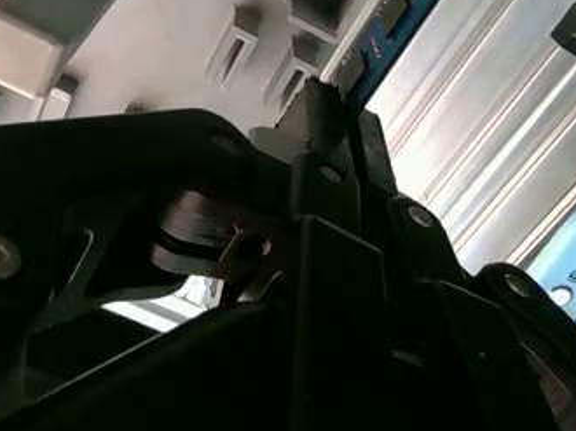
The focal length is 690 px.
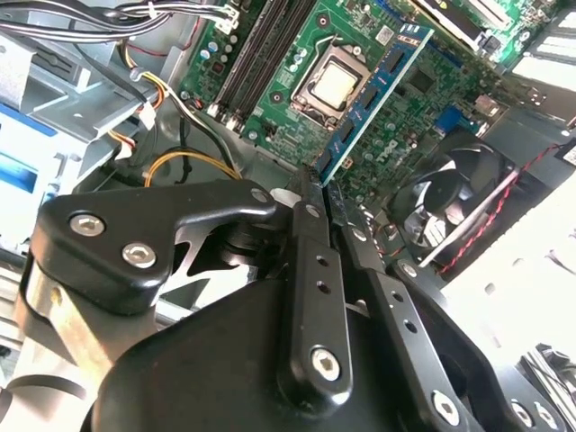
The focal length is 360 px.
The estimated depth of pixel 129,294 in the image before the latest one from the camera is 10.9 centimeters.
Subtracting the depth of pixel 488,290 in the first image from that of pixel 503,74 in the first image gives 27.6 centimeters.
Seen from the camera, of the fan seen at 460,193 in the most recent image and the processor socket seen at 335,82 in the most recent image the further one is the processor socket.
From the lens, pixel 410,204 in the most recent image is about 30.9 centimeters away.
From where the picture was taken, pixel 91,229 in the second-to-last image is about 9.7 centimeters away.
